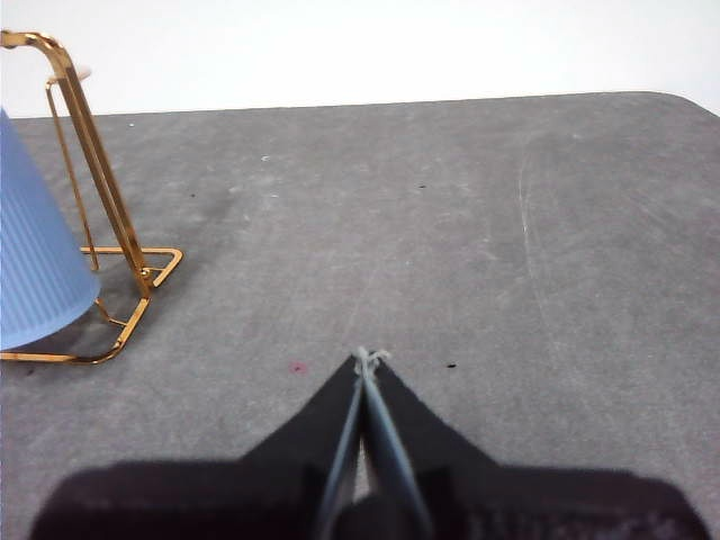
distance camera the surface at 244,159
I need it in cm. about 55.9 centimeters
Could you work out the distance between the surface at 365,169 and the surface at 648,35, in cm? about 43.1 centimeters
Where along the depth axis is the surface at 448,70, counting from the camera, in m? about 0.683 meters
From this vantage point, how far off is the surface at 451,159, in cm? about 53.6 centimeters
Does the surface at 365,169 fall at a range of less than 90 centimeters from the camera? yes
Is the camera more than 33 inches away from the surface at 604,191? no
